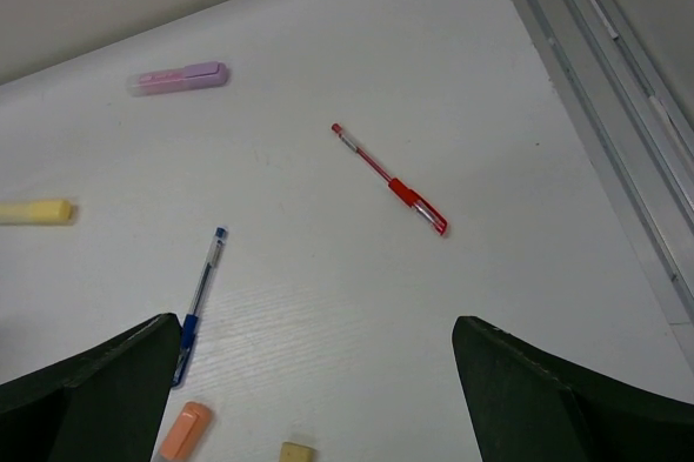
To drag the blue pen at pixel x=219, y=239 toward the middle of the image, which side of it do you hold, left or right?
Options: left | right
right
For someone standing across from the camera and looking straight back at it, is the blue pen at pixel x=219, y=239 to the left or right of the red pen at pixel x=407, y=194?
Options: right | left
right
